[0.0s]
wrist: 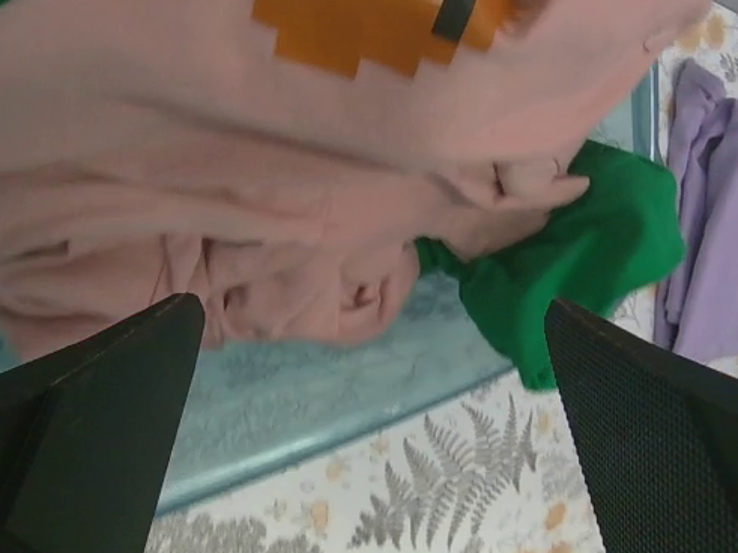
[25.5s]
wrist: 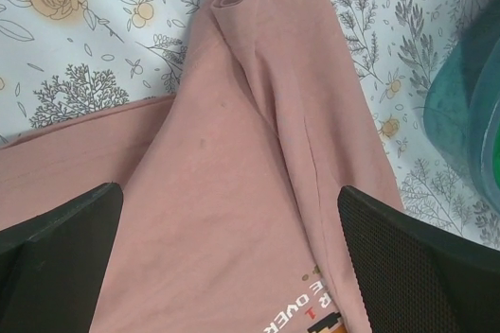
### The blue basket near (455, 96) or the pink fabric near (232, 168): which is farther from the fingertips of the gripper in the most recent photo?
the blue basket

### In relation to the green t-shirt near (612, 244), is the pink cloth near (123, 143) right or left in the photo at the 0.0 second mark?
left

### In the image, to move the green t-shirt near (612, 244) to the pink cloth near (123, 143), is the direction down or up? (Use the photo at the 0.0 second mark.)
up

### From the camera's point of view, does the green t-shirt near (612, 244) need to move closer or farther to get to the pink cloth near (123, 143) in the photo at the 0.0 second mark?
closer

